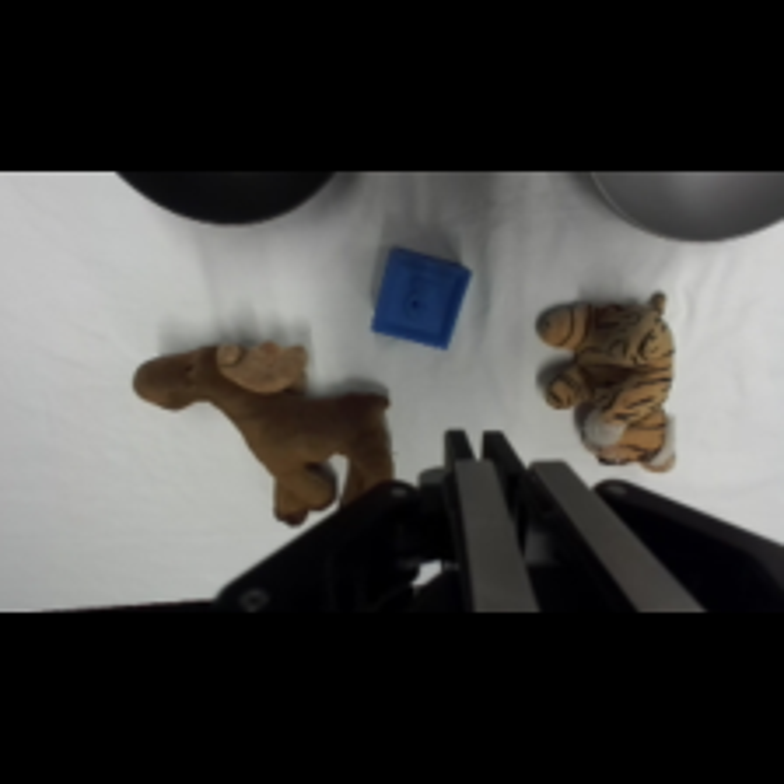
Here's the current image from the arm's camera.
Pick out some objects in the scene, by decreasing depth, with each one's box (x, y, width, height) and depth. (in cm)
brown moose plush toy: [133, 343, 263, 182], 31.7 cm
tiger plush toy: [539, 294, 137, 178], 31.0 cm
gray metal bowl: [595, 172, 189, 70], 30.3 cm
blue cube block: [371, 248, 101, 102], 28.9 cm

